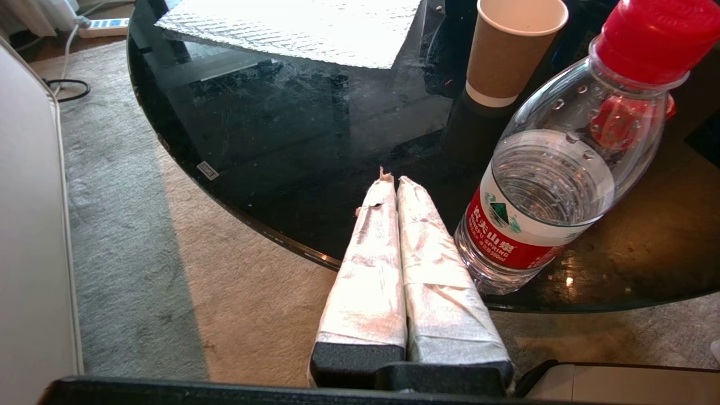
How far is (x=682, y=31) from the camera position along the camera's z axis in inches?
4.45

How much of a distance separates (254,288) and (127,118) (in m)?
0.633

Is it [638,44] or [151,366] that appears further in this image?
[151,366]

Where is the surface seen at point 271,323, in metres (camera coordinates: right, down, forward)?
(-0.171, 0.223, 0.708)

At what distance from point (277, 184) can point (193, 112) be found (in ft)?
0.452

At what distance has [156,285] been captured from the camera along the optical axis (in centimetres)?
75.1

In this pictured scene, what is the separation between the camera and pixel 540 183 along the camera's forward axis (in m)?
0.170

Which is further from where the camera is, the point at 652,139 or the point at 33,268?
the point at 33,268

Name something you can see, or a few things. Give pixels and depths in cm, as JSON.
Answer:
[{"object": "red cap", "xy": [657, 37], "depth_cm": 11.6}]

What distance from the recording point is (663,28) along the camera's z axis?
4.50 inches

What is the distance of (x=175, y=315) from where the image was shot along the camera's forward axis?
0.719 m

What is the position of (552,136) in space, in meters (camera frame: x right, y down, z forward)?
(0.084, -0.032, 0.158)

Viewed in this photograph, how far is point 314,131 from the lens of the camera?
37.3cm

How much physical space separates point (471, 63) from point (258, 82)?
0.232 metres

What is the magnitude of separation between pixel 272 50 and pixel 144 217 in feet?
1.938

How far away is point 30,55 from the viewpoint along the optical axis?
112.5cm

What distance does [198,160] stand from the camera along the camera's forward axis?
35.7cm

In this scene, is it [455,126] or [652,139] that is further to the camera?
[455,126]
